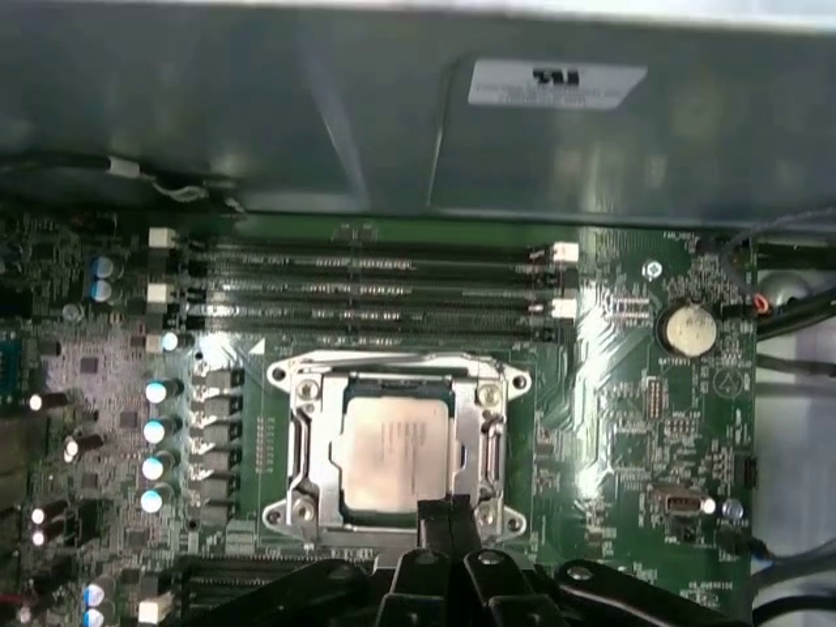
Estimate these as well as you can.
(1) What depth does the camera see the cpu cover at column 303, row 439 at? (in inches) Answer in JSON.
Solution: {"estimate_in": 7.8}
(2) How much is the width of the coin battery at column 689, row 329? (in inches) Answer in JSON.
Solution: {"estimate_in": 0.9}
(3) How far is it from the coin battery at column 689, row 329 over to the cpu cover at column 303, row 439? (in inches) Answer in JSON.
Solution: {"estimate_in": 6.1}
